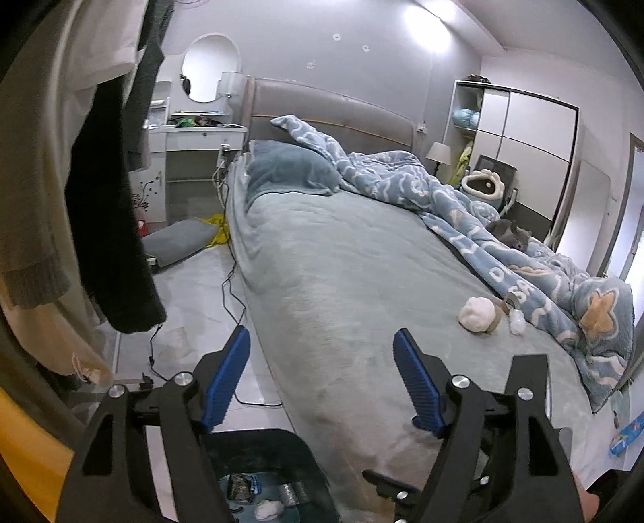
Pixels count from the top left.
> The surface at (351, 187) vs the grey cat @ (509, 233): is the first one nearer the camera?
no
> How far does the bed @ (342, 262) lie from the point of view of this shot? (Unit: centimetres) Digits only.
50.6
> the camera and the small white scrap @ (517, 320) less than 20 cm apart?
no
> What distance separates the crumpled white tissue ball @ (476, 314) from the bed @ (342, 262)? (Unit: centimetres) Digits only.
28.0
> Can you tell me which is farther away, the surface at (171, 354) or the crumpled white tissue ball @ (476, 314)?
surface at (171, 354)
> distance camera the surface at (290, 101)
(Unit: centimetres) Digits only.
140.4
